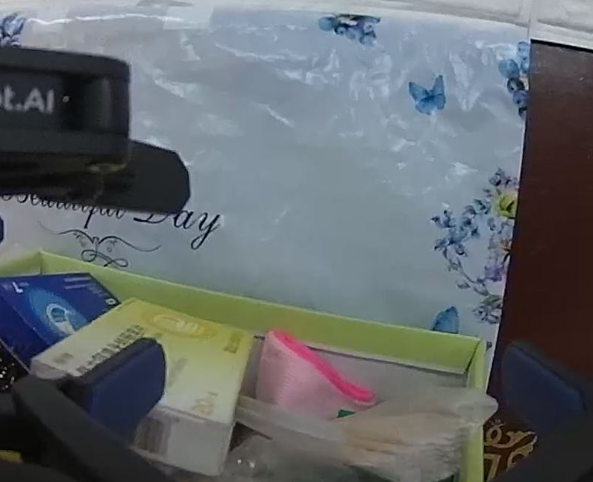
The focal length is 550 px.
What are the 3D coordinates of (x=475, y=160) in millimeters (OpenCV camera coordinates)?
(89, -40, 263)

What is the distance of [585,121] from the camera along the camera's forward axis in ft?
0.802

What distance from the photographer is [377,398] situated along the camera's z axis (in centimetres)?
28.3

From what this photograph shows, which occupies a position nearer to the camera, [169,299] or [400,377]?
[400,377]

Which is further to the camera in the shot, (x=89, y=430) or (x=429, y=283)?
(x=429, y=283)

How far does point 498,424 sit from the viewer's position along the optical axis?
0.284m

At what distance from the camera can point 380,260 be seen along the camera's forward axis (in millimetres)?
284

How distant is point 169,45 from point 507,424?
0.944 feet

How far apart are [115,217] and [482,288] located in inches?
8.48

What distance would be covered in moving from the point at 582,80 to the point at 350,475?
8.34 inches

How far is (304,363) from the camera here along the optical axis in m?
0.270

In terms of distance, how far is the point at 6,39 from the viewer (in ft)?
1.094

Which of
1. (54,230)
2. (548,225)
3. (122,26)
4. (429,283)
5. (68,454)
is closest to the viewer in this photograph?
(68,454)

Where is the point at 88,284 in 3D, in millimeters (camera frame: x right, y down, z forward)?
(-117, 25, 295)

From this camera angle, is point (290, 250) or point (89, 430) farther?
point (290, 250)

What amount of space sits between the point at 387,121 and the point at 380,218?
0.163 feet

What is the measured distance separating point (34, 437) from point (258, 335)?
0.218 m

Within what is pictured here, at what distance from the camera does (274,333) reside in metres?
0.284

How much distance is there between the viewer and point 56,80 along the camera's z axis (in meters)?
0.088

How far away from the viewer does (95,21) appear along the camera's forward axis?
12.26 inches

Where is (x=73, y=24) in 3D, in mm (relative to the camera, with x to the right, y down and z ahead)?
(-145, -136, 316)

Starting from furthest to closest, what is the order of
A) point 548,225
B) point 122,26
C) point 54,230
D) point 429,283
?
1. point 54,230
2. point 122,26
3. point 429,283
4. point 548,225
